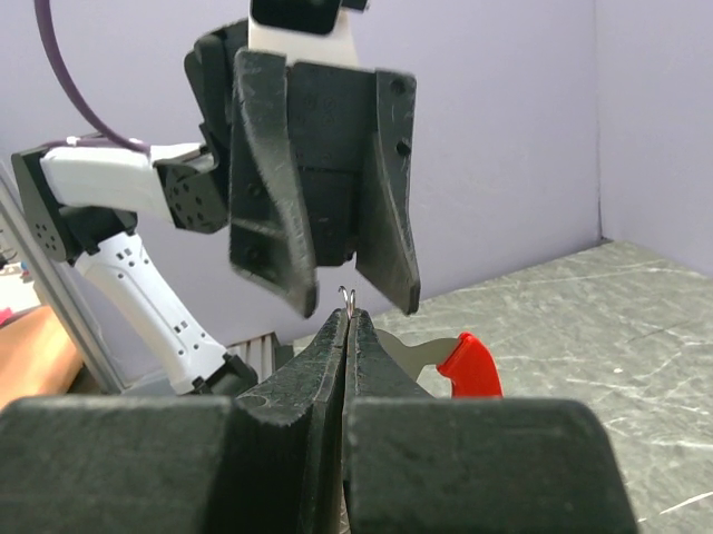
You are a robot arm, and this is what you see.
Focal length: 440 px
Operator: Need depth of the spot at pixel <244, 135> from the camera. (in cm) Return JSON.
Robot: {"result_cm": 19.1}
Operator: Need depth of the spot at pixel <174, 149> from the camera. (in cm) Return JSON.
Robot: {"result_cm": 37.3}
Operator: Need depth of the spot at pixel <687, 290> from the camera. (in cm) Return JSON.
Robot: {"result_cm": 70.6}
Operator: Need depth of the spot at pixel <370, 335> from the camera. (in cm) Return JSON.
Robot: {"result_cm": 11.7}
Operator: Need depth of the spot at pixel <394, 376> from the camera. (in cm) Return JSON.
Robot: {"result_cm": 8.9}
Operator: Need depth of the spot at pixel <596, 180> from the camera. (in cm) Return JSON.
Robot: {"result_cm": 89.9}
